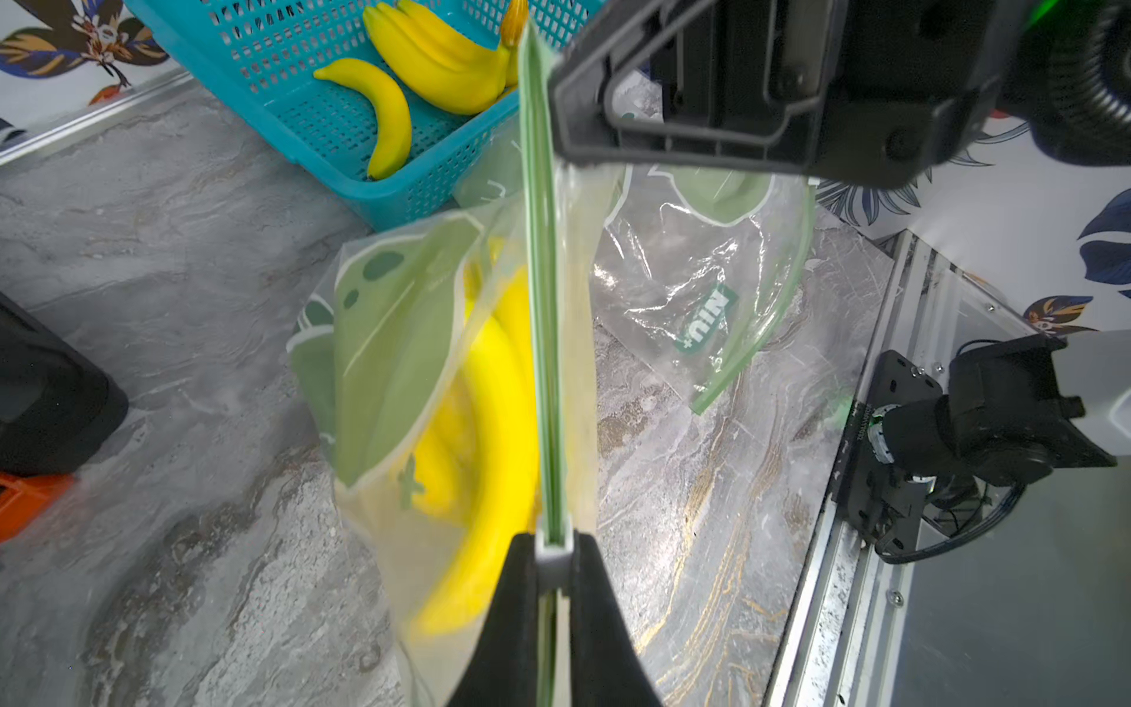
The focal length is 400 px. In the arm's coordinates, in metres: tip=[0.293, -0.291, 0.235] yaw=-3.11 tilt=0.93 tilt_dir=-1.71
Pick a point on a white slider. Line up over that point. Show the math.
White slider: pixel (553, 557)
Going straight down, the gripper lands at: (558, 558)
Gap right in the picture ≈ -0.004 m
Gap up in the picture ≈ 0.000 m
Picture right, in the arm's axes = (cos(yaw), sin(yaw)) = (cos(-3.11), sin(-3.11)) = (-1.000, -0.032)
Picture up, in the arm's axes = (-sin(yaw), cos(yaw)) = (0.032, -1.000)
Move = gap right × picture right + gap up × picture up = -0.004 × (-1.000, -0.032) + 0.000 × (0.032, -1.000) = (0.004, 0.000) m
Target = tip + move = (0.293, -0.291) + (0.004, 0.000) = (0.297, -0.291) m
Length of the move = √(0.004² + 0.000²) = 0.004 m
Lined up before the move (within 0.02 m)? 0.004 < 0.02, so yes
